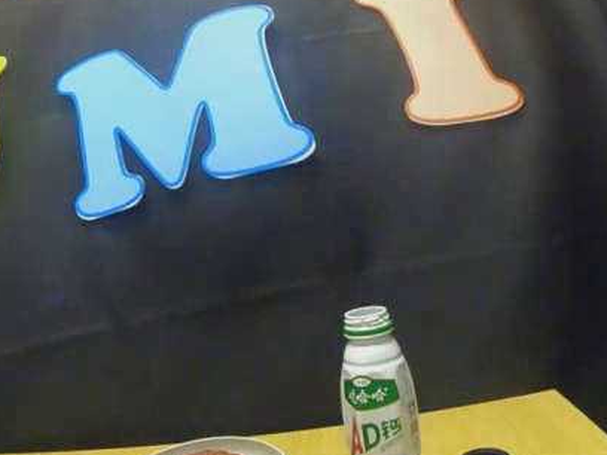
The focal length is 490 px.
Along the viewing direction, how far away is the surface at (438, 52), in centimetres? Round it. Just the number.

62

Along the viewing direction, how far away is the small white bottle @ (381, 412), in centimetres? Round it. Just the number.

33

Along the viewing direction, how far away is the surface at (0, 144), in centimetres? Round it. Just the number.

66

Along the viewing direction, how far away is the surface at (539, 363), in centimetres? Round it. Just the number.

58

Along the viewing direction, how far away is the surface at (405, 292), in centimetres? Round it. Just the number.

60

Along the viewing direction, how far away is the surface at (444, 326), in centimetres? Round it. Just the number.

59

